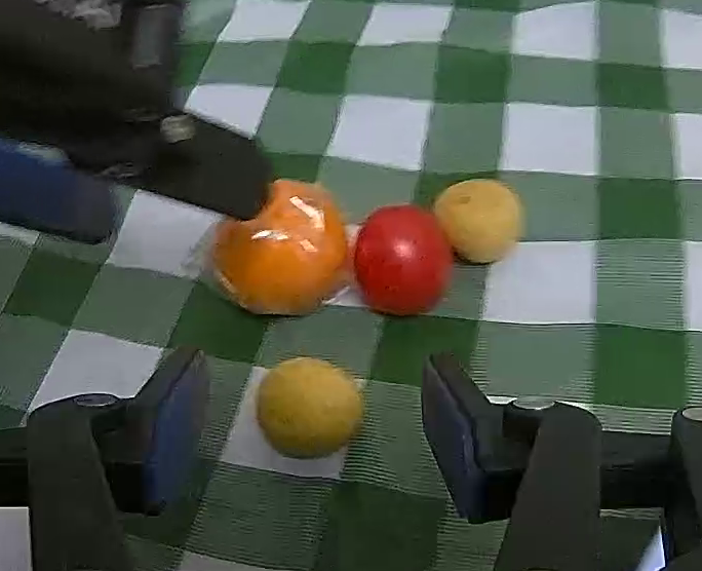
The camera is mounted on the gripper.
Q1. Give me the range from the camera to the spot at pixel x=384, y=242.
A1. It's roughly 216 mm from the lens.

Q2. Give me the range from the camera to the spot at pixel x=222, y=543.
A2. It's roughly 186 mm from the lens.

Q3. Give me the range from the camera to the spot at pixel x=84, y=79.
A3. It's roughly 97 mm from the lens.

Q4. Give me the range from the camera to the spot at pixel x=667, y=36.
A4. It's roughly 280 mm from the lens.

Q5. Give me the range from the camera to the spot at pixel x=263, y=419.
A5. It's roughly 194 mm from the lens.

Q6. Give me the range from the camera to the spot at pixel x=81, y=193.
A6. It's roughly 188 mm from the lens.

